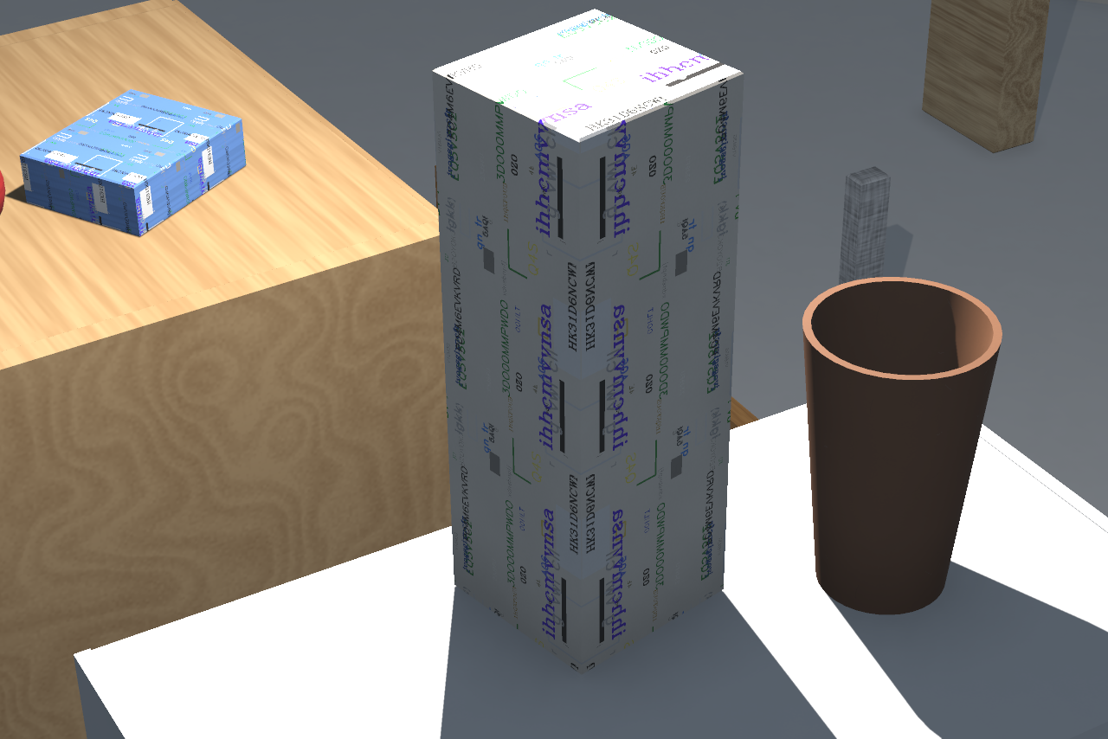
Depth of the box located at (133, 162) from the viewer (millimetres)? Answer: 1145 mm
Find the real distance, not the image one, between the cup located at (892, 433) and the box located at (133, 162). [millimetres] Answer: 532 mm
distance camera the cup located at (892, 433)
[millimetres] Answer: 749 mm
